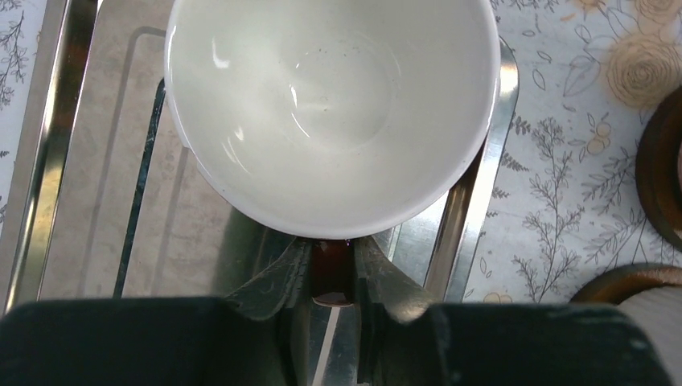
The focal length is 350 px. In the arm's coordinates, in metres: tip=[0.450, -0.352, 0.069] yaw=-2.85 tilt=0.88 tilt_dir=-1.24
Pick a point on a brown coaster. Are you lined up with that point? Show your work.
Brown coaster: pixel (628, 281)
Where the gripper would land if lowered straight down: (337, 240)
Error right in the picture ≈ 0.158 m
Error up in the picture ≈ -0.027 m
Picture right, in the arm's axes = (cos(yaw), sin(yaw)) = (cos(-2.85), sin(-2.85)) = (-0.958, -0.287)
Picture up, in the arm's axes = (-sin(yaw), cos(yaw)) = (0.287, -0.958)
Move = error right × picture right + error up × picture up = 0.158 × (-0.958, -0.287) + (-0.027) × (0.287, -0.958) = (-0.159, -0.019) m
Target = tip + move = (0.450, -0.352) + (-0.159, -0.019) = (0.291, -0.371) m
Length of the move = √((-0.159)² + (-0.019)²) = 0.160 m
Lined up (within 0.02 m)? 0.160 ≥ 0.02, so no
